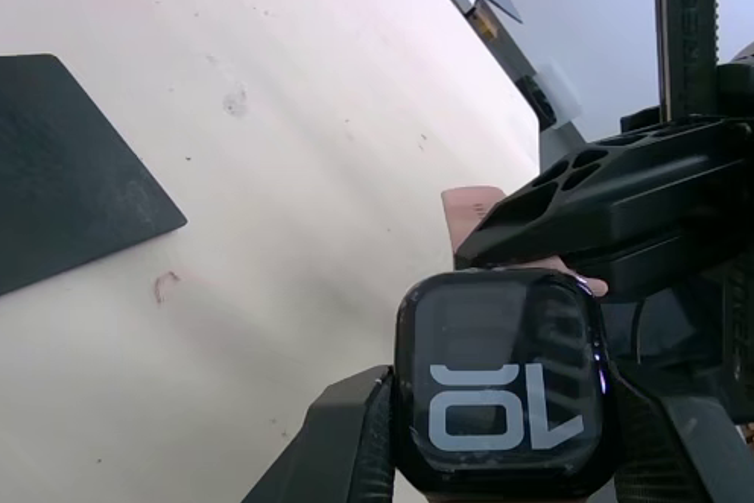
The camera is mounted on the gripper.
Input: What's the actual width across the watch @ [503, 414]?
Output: 3.2 centimetres
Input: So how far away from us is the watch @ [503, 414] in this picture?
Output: 8.8 centimetres
